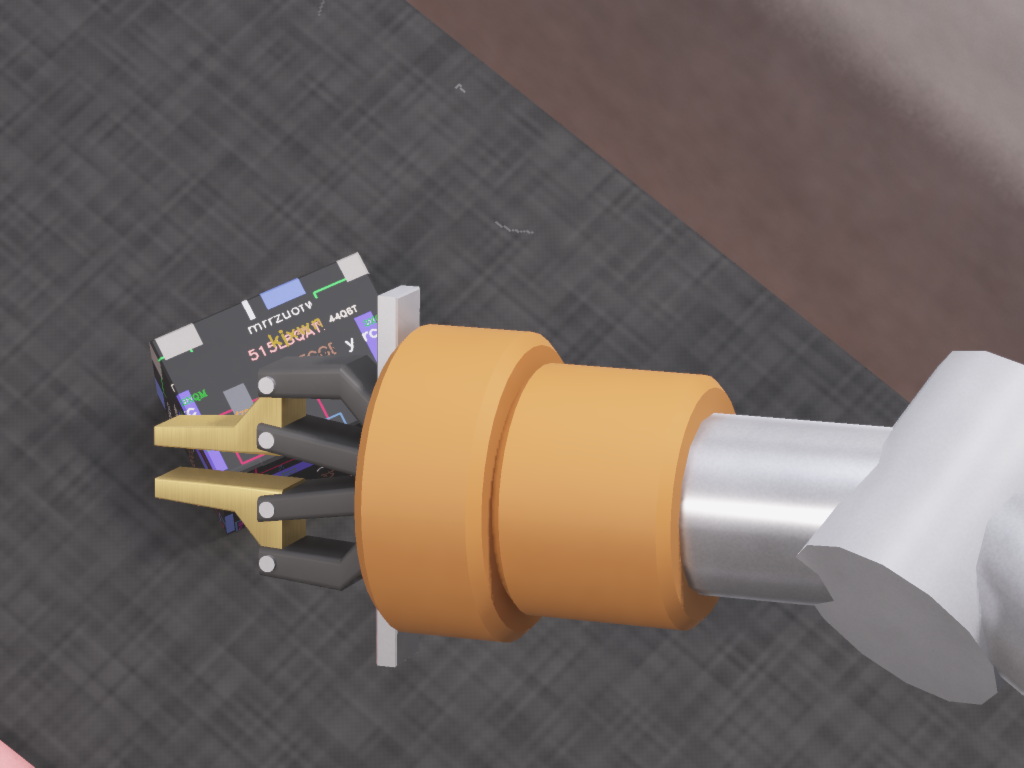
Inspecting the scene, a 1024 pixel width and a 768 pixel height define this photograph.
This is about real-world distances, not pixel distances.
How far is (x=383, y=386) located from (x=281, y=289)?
0.21 meters

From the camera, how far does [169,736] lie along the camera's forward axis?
4.365ft

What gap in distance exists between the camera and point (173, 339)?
134.2 cm

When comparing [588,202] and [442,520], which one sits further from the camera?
[588,202]

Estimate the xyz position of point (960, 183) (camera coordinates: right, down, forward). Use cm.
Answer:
(18.9, -8.4, 184.7)

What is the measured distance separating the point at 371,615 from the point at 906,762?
0.17 m

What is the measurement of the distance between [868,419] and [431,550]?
0.28 m

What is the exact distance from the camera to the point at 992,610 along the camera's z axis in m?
1.09

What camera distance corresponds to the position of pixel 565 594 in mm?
1140

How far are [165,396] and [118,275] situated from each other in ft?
0.18

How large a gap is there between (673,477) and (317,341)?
0.804ft

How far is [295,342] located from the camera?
4.403ft

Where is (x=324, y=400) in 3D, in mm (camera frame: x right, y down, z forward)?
(-57, 5, 1334)

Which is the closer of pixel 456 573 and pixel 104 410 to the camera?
pixel 456 573

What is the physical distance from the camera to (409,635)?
118.8cm

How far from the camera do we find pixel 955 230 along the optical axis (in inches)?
74.14

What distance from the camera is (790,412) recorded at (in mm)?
1378

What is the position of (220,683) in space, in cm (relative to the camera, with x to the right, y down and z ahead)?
(-8.9, 9.1, 133.8)

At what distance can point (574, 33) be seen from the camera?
202.3cm

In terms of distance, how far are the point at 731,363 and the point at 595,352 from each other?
0.141ft

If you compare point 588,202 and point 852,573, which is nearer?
point 852,573
